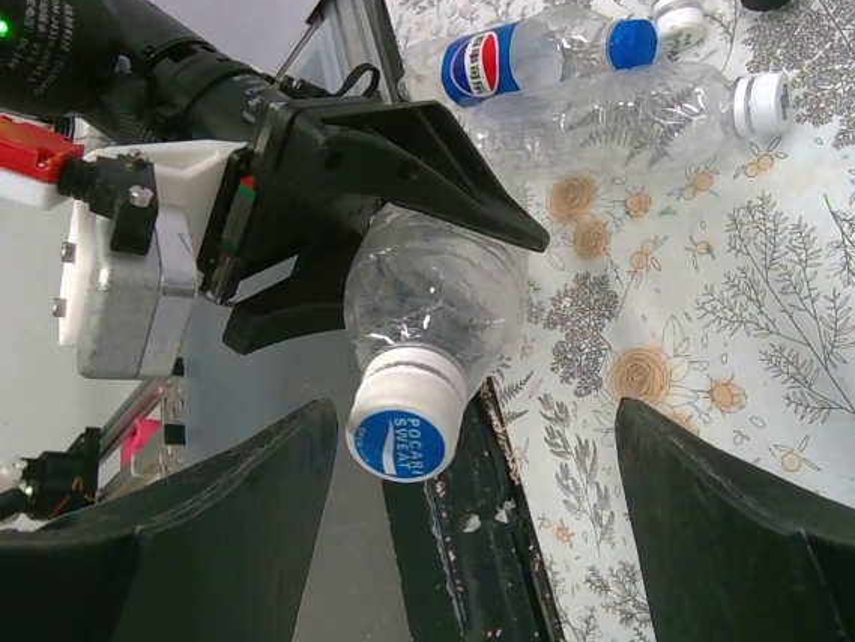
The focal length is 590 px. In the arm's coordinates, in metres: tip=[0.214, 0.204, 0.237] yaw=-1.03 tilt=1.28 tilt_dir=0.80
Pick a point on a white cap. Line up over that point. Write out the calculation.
White cap: pixel (764, 102)
Where the gripper would land: (756, 469)
Offset right in the picture ≈ 0.043 m
Offset up in the picture ≈ 0.177 m
Picture right, in the arm's axes = (cos(yaw), sin(yaw)) = (cos(-1.03), sin(-1.03)) = (0.515, -0.857)
Picture up, in the arm's axes = (-sin(yaw), cos(yaw)) = (0.857, 0.515)
Move = offset right × picture right + offset up × picture up = 0.043 × (0.515, -0.857) + 0.177 × (0.857, 0.515) = (0.174, 0.054) m
New position = tip + move = (0.214, 0.204) + (0.174, 0.054) = (0.388, 0.258) m
Distance to move = √(0.174² + 0.054²) = 0.182 m
Lined up to begin with (within 0.02 m)? 0.182 ≥ 0.02, so no
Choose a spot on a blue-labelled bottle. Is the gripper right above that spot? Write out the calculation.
Blue-labelled bottle: pixel (504, 62)
Where the gripper would land: (756, 469)
Offset right in the picture ≈ -0.115 m
Offset up in the picture ≈ 0.290 m
Picture right, in the arm's axes = (cos(yaw), sin(yaw)) = (cos(-1.03), sin(-1.03)) = (0.515, -0.857)
Picture up, in the arm's axes = (-sin(yaw), cos(yaw)) = (0.857, 0.515)
Move = offset right × picture right + offset up × picture up = -0.115 × (0.515, -0.857) + 0.290 × (0.857, 0.515) = (0.189, 0.248) m
New position = tip + move = (0.214, 0.204) + (0.189, 0.248) = (0.403, 0.452) m
Distance to move = √(0.189² + 0.248²) = 0.312 m
Lined up (within 0.02 m)? 0.312 ≥ 0.02, so no
